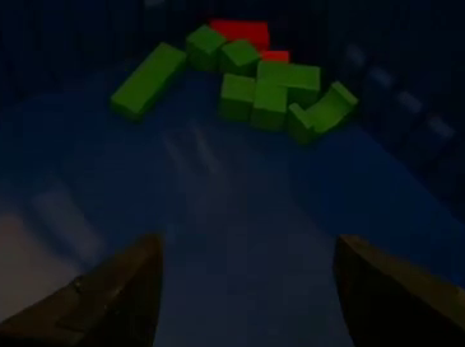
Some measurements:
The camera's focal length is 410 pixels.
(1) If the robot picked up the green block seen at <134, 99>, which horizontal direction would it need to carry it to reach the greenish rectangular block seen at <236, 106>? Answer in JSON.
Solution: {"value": "right"}
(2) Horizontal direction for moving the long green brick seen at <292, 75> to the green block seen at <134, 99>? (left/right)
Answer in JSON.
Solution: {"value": "left"}
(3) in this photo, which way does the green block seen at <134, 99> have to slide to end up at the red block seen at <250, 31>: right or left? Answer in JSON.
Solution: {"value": "right"}
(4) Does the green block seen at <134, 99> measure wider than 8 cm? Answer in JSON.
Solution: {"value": false}
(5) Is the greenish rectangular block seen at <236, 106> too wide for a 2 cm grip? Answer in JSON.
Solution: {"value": true}
